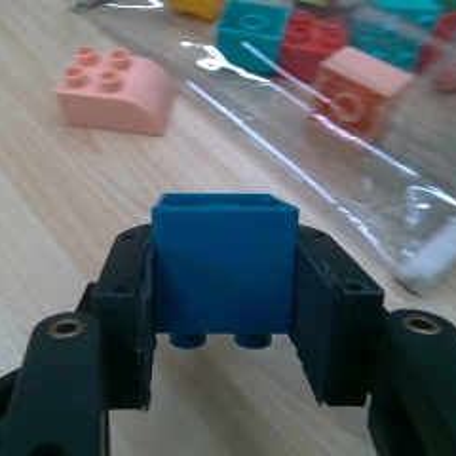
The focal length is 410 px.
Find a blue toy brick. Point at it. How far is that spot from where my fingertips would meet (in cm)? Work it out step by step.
Where the fingertips would meet: pixel (218, 259), depth ≈ 11.2 cm
Blue toy brick: pixel (255, 21), depth ≈ 20.7 cm
Forward = object depth - fingertip depth = 20.7 - 11.2 = 9.5 cm
Right of the fingertips ≈ 2.7 cm
Down from the fingertips ≈ -11.3 cm
Total distance = √(forward² + right² + down²) = √(9.5² + 2.7² + (-11.3)²) = 15.0 cm
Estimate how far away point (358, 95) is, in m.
0.168
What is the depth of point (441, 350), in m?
0.062
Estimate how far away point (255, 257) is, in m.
0.089
